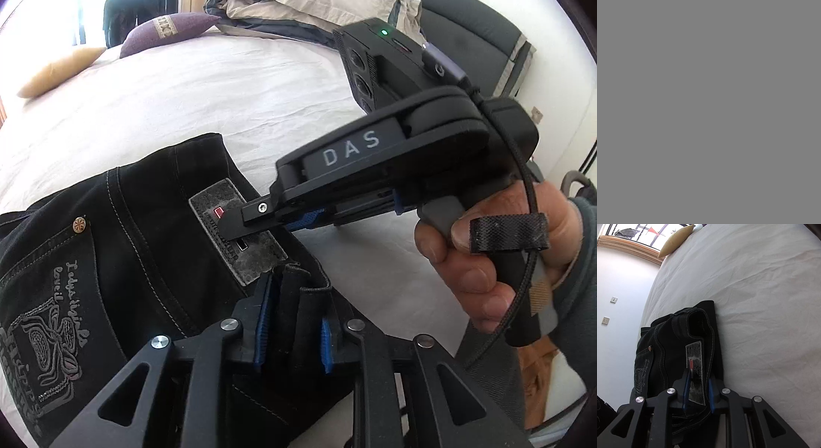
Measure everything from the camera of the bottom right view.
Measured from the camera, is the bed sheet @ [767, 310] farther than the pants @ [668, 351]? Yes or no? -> no
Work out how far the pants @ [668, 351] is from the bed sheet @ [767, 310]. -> 140 mm
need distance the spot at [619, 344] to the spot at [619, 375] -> 379 mm
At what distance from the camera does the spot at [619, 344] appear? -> 922 mm
